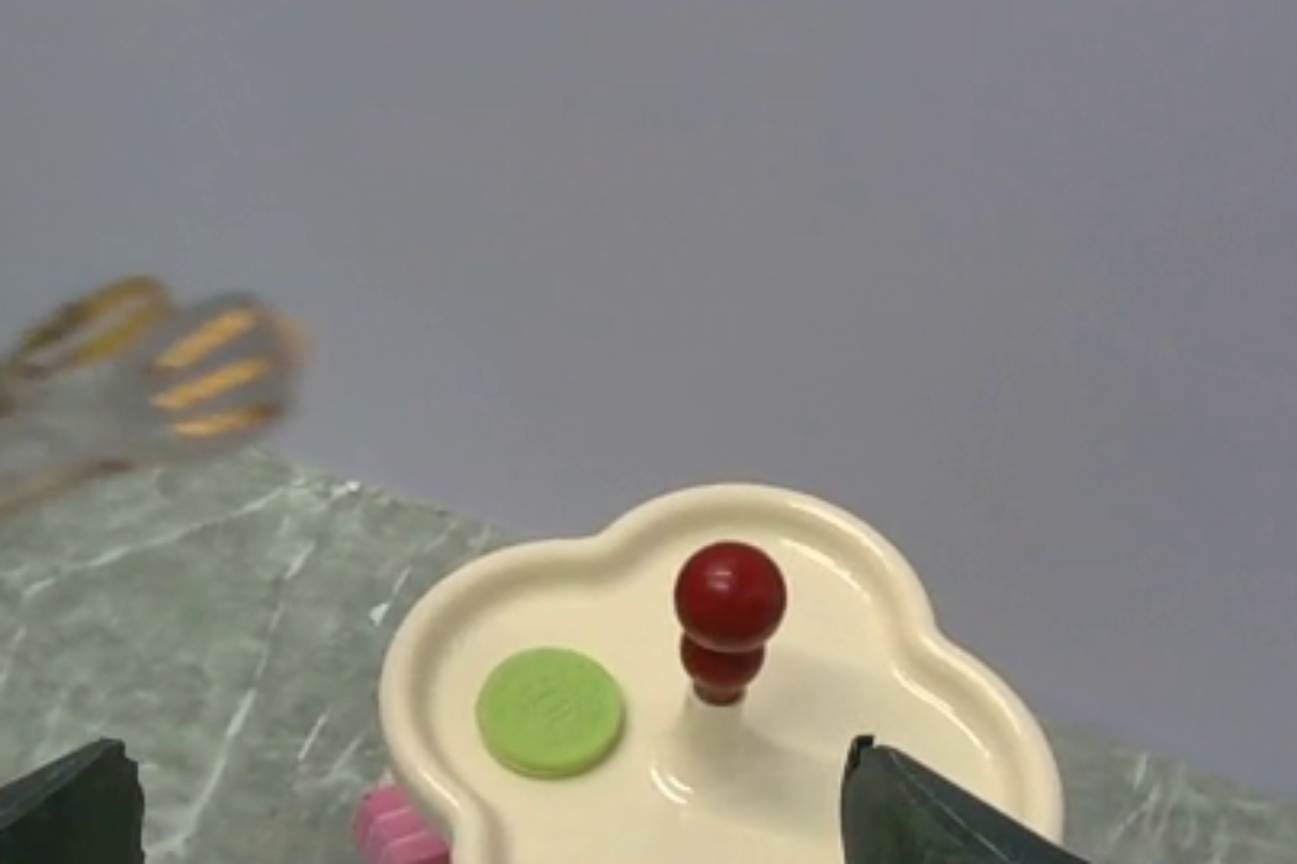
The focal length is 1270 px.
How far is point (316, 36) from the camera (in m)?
0.594
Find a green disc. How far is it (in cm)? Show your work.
Position in the image: (547, 711)
Endpoints: (476, 713), (624, 713)
Apparent size = 624 - 476 = 148 px
Real size ≈ 4.5 cm
Distance from the camera = focal length * real size / apparent size = 1270 * 4.5 / 148 = 38.6 cm
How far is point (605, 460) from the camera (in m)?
0.714
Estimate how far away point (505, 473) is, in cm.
74.5
